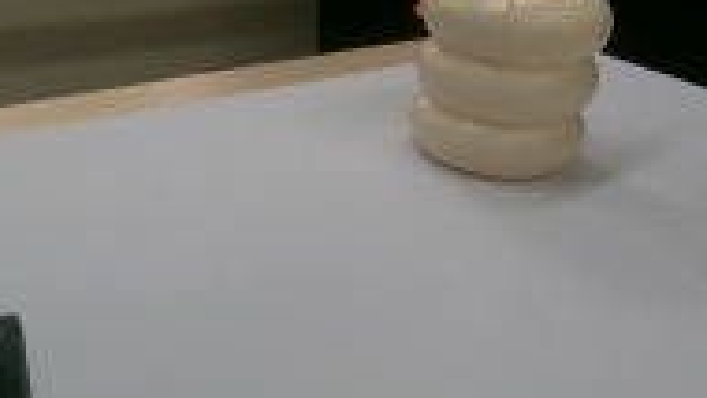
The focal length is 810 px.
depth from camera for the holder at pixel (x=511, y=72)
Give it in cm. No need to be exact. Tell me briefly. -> About 43 cm from the camera.
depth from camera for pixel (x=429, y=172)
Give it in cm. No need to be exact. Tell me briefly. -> About 46 cm from the camera.
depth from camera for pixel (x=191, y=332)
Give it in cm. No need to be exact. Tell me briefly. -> About 31 cm from the camera.
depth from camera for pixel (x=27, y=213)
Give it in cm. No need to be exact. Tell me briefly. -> About 38 cm from the camera.
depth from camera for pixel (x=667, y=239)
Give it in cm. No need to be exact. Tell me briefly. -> About 41 cm from the camera.
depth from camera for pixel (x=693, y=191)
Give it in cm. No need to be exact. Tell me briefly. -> About 47 cm from the camera.
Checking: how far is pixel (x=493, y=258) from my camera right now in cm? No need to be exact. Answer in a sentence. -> The camera is 38 cm from pixel (x=493, y=258).
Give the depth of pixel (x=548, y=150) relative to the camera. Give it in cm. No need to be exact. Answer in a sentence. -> I'd say 46 cm.
